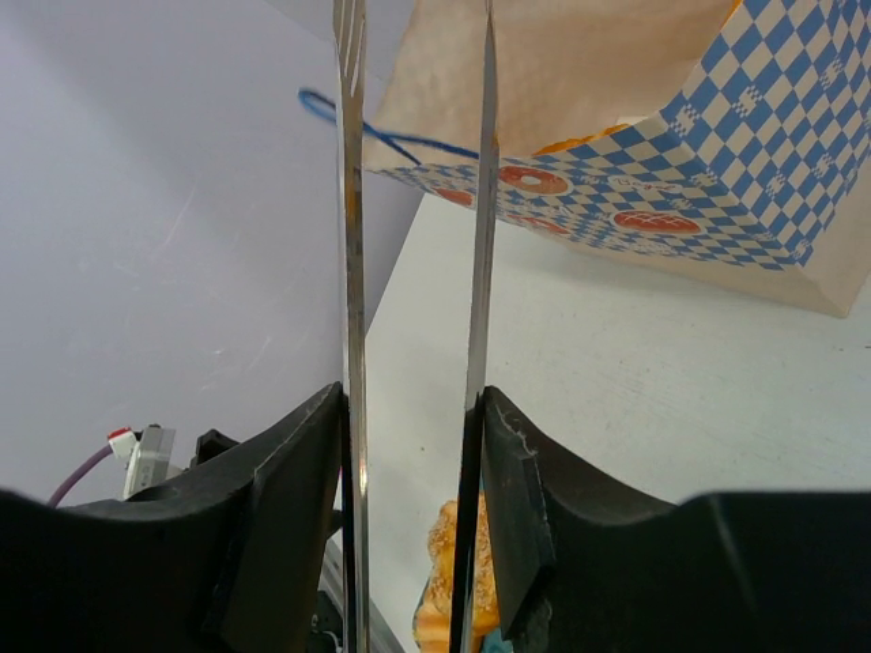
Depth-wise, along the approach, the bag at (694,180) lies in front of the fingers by thirteen centimetres.
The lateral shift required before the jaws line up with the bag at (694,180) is thirteen centimetres right.
